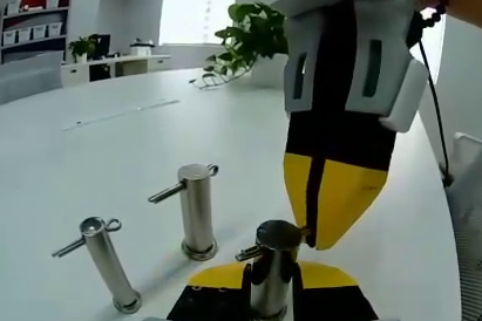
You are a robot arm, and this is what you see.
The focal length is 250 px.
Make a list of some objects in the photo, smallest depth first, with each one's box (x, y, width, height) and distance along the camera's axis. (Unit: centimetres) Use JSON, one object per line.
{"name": "green potted plant", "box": [191, 2, 97, 85], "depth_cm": 78.2}
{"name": "white desk", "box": [61, 55, 110, 32], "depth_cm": 204.2}
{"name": "green potted plant", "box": [68, 35, 28, 28], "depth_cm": 229.4}

